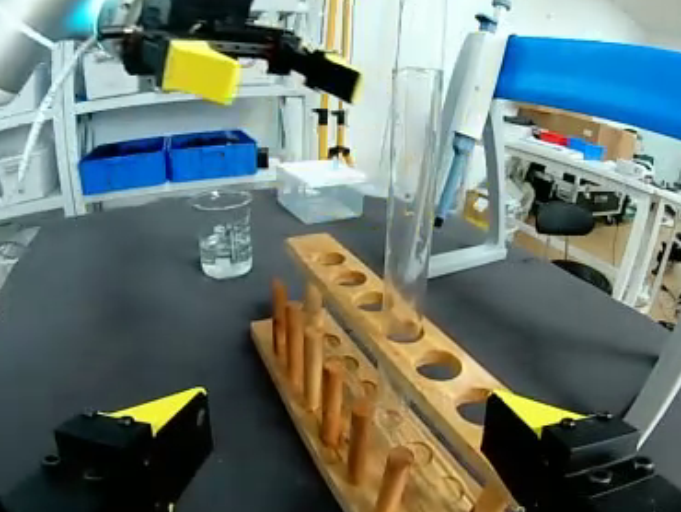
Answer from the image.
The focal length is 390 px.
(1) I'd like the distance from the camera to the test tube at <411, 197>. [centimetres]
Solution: The camera is 15.8 centimetres from the test tube at <411, 197>.
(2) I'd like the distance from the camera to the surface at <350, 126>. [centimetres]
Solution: The camera is 252.1 centimetres from the surface at <350, 126>.
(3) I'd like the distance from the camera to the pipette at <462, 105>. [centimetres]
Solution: The camera is 31.3 centimetres from the pipette at <462, 105>.
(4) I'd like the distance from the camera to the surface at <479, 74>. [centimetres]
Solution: The camera is 30.2 centimetres from the surface at <479, 74>.
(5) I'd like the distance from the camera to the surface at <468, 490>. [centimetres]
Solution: The camera is 17.3 centimetres from the surface at <468, 490>.
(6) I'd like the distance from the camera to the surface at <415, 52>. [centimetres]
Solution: The camera is 249.4 centimetres from the surface at <415, 52>.
